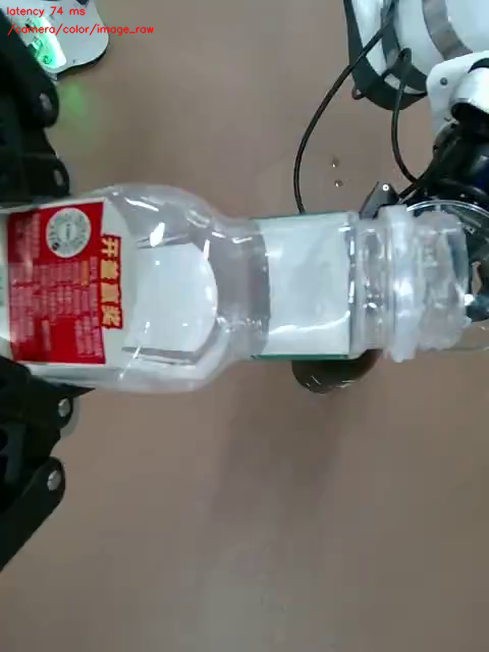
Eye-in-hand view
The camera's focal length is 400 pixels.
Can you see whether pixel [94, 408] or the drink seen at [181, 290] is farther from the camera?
pixel [94, 408]
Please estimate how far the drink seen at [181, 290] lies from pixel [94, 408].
21.4 inches
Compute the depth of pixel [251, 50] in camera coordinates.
32.0 inches
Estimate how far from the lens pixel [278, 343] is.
4.2 inches
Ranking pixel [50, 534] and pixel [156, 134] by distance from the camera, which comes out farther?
pixel [156, 134]
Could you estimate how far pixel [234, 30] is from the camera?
32.5 inches
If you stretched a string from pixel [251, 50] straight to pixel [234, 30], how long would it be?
2.5 inches
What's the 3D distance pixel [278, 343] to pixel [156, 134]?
29.2 inches
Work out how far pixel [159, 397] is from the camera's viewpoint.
23.5 inches
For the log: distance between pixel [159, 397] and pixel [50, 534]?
9.1 inches
